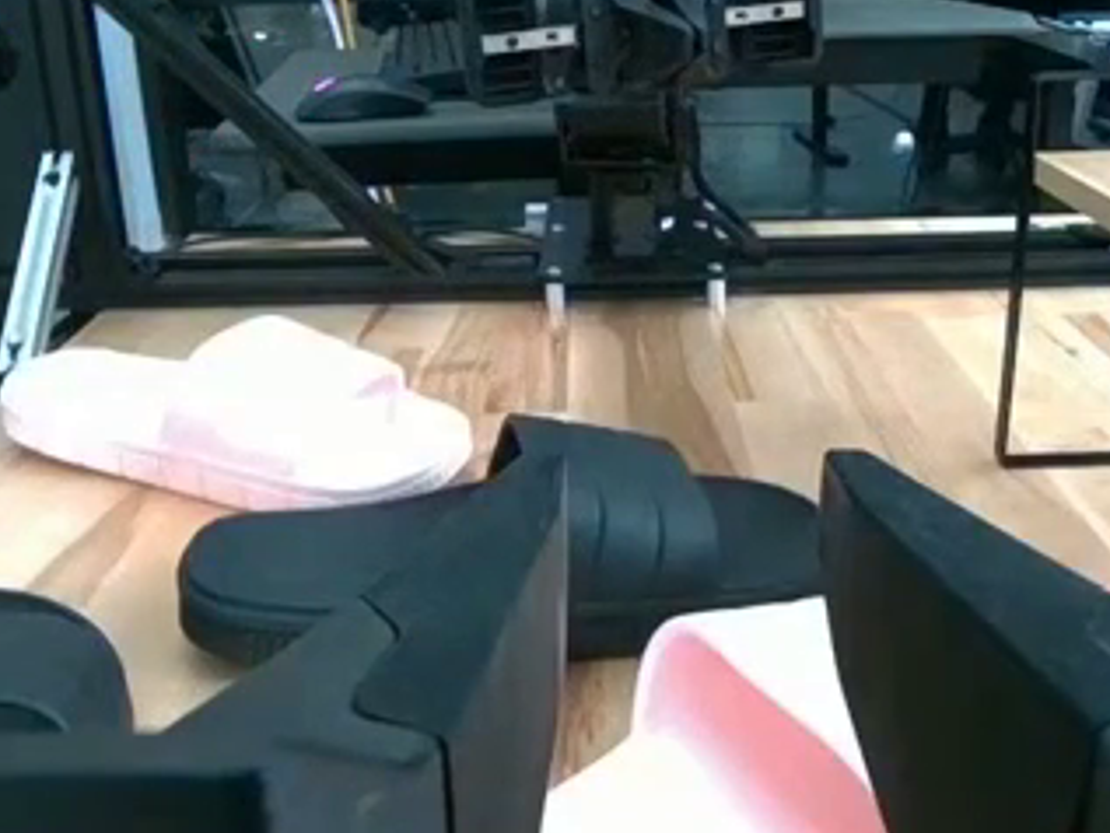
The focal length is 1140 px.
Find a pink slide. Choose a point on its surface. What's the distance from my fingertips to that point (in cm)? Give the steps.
Where the fingertips would meet: at (717, 499), depth ≈ 10.9 cm
Pink slide: at (274, 425), depth ≈ 48.6 cm
Ahead = object depth - fingertip depth = 48.6 - 10.9 = 37.7 cm
Right of the fingertips ≈ -15.3 cm
Down from the fingertips ≈ 3.3 cm
Total distance = sqrt(ahead^2 + right^2 + down^2) = sqrt(37.7^2 + (-15.3)^2 + 3.3^2) = 40.8 cm
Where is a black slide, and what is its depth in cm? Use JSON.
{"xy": [695, 544], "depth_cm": 39.2}
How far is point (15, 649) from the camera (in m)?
0.320
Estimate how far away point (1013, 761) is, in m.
0.068
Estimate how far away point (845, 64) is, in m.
1.091
